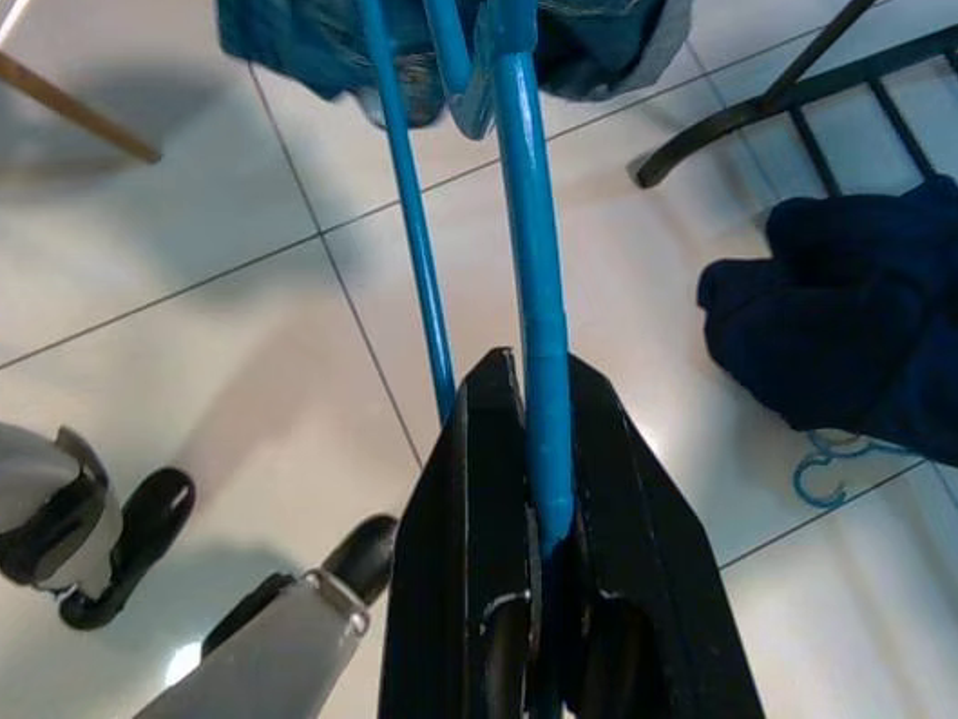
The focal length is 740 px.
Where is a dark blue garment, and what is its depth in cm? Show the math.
Position in the image: (890, 325)
Opposite edges: (854, 196), (891, 441)
Size in pixels = sqrt((891 - 854)^2 + (441 - 196)^2) = 248 px
Real size ≈ 25.2 cm
Distance = focal length * real size / size in pixels = 740 * 25.2 / 248 = 75.2 cm
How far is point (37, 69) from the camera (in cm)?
92.4
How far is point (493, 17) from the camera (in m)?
0.074
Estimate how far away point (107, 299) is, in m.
0.865
